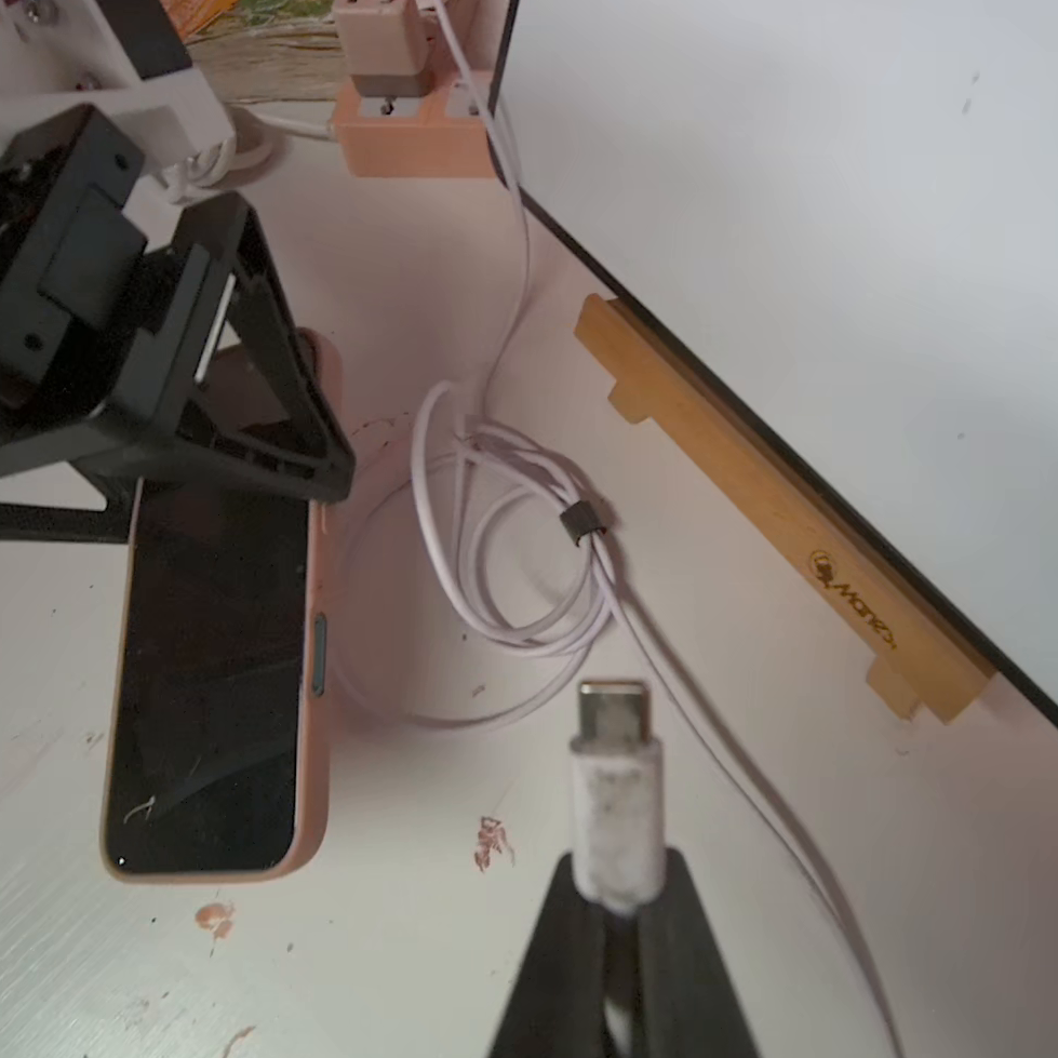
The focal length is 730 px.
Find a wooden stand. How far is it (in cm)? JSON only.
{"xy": [790, 517], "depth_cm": 24.6}
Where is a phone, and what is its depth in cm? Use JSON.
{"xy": [217, 672], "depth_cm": 21.1}
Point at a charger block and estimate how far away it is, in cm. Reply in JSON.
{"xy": [380, 35], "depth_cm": 38.3}
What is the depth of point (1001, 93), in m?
0.189
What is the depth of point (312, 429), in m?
0.213
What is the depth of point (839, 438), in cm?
24.7
